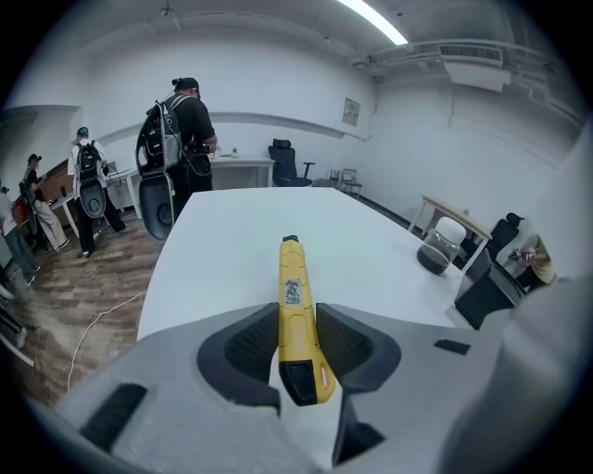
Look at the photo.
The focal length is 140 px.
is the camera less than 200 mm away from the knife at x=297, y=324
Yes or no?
Yes.

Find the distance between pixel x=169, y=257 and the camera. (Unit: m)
0.183 m.

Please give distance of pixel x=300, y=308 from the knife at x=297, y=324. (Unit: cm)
1.2 cm.

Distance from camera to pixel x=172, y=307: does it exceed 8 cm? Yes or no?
Yes.

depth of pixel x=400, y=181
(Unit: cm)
231.9 cm.

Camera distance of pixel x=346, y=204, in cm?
48.2 cm.

